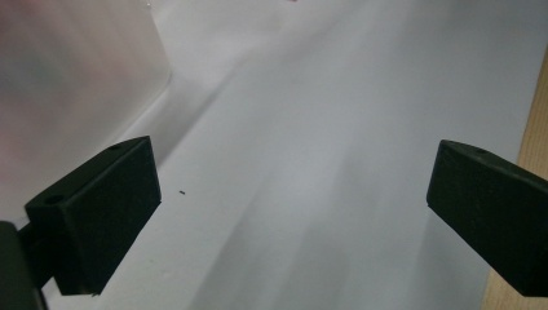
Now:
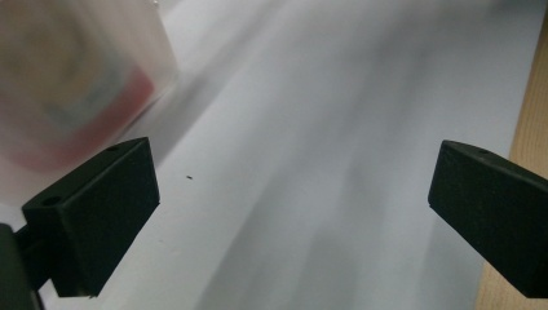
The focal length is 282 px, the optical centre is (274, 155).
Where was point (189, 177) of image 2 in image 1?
[182, 192]
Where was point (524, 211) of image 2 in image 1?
on the gripper
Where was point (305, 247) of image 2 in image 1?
[304, 266]
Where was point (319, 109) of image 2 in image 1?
[319, 117]
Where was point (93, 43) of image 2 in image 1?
[81, 47]
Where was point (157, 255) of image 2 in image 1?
[148, 272]
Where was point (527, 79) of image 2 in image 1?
[533, 90]
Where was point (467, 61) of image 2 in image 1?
[471, 69]
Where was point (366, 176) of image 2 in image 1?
[367, 190]
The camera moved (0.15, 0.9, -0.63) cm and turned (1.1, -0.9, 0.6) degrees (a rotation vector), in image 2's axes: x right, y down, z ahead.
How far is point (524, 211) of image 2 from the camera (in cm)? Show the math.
Same point in image 1: it moves with the camera, so can't triangulate
Depth by eye: about 6.4 cm
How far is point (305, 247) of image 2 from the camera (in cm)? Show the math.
Same point in image 1: (304, 266)
Lens distortion: small
Without the rotation = (304, 266) rotated by (-1.1, 0.9, -0.6) degrees = (310, 272)
Shift in y = 272 - 247 = 25 px
Pixels from centre = 272 - 155 = 117 px
Depth = (focal length * move down - pixels from centre * move ahead) / shift = (282 * 0.9 - 117 * (-0.63)) / 25 = (253.8 - (-73.71)) / 25 = 327.51 / 25 = 13.1 cm
